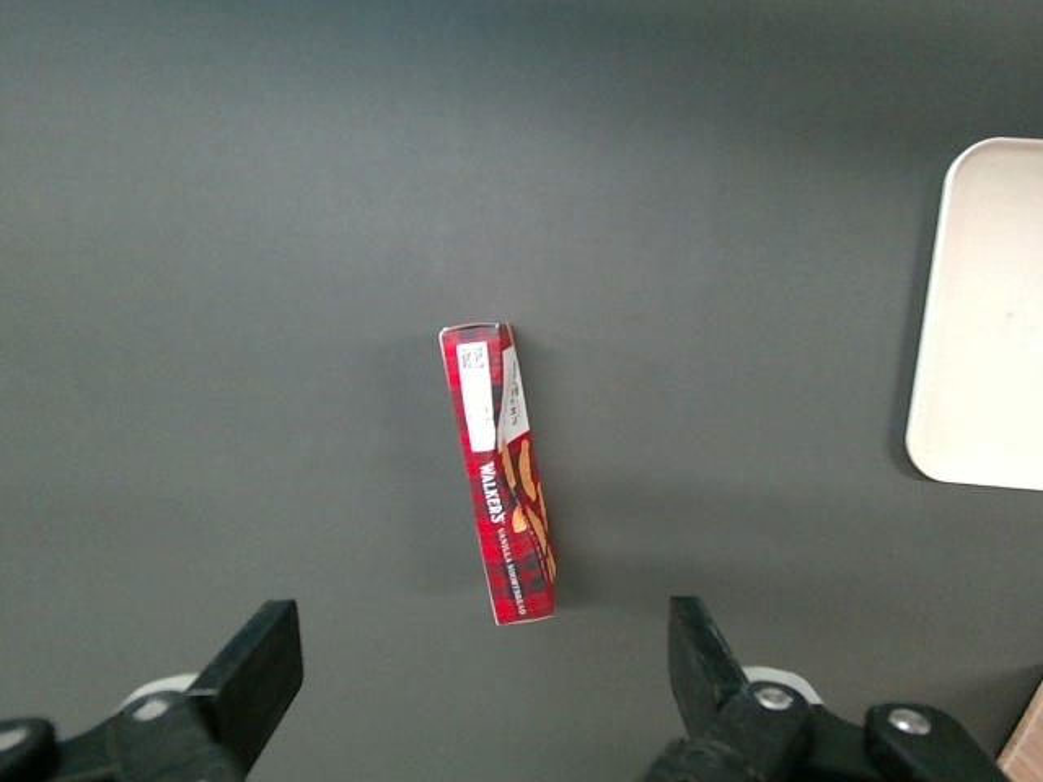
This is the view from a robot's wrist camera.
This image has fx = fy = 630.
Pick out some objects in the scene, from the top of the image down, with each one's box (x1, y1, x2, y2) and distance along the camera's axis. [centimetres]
white plastic tray: [906, 138, 1043, 490], 50.0 cm
red cookie box: [440, 323, 556, 624], 42.7 cm

